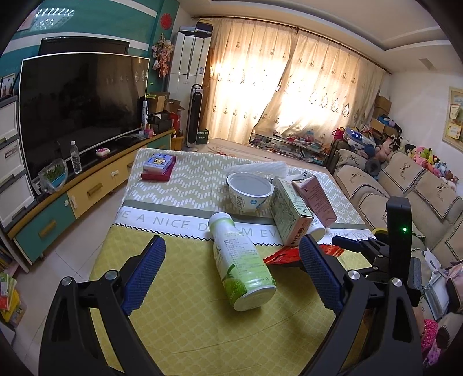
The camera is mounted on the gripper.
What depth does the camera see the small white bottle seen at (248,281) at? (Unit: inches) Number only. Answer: 6.6
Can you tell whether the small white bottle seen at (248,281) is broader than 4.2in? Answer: Nope
